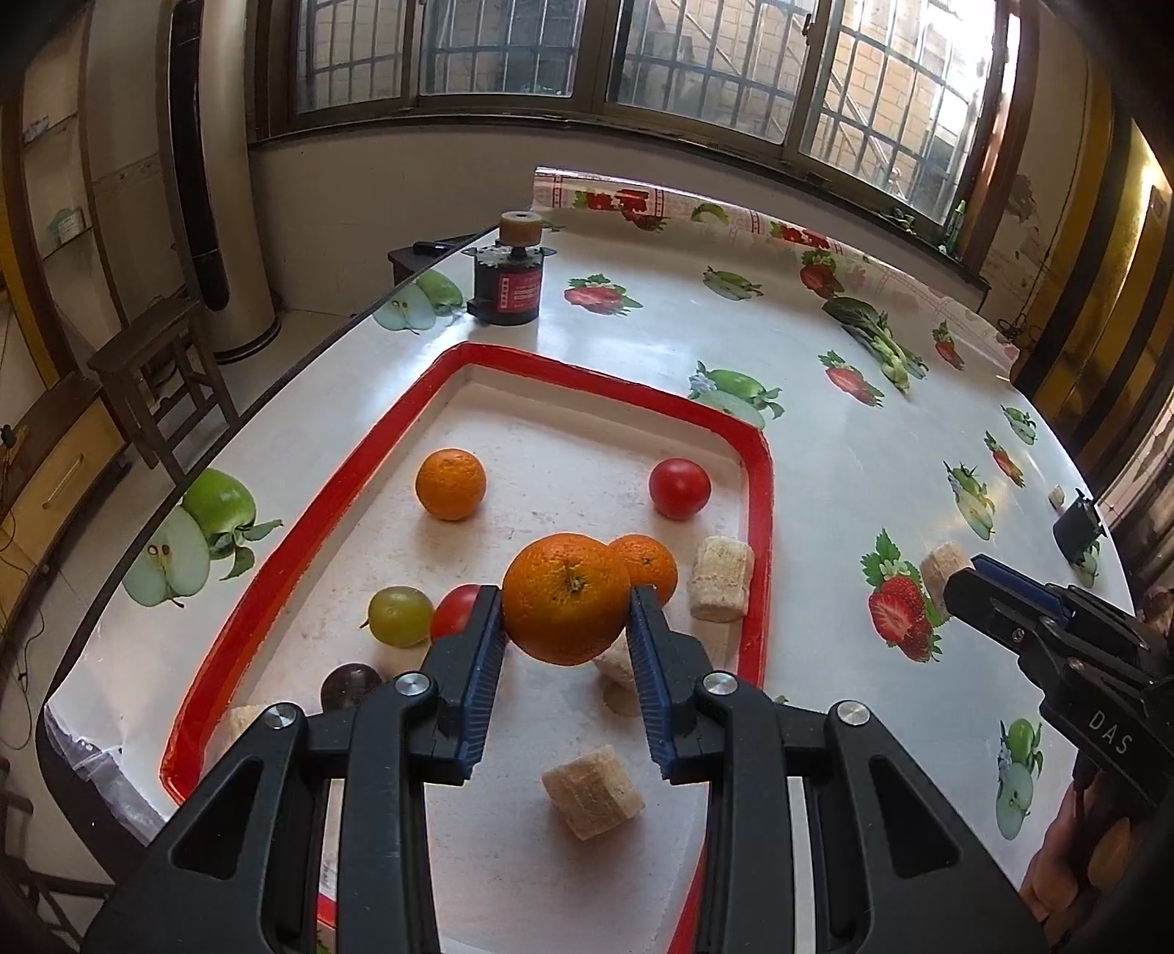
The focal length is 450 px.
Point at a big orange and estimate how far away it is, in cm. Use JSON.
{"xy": [566, 599], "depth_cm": 10.8}
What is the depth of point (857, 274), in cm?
51.4
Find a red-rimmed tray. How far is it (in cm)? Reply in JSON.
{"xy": [763, 514], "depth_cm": 22.2}
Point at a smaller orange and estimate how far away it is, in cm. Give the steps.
Location: (646, 567)
Edge pixels: (631, 534), (669, 600)
Apparent size = √((669 - 631)² + (600 - 534)²) = 76 px
True size ≈ 3.4 cm
Distance = focal length · true size / apparent size = 450 · 3.4 / 76 = 20.1 cm
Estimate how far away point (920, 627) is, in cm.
20.7
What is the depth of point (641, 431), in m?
0.285
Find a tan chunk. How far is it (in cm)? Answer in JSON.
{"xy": [614, 668], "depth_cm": 16.5}
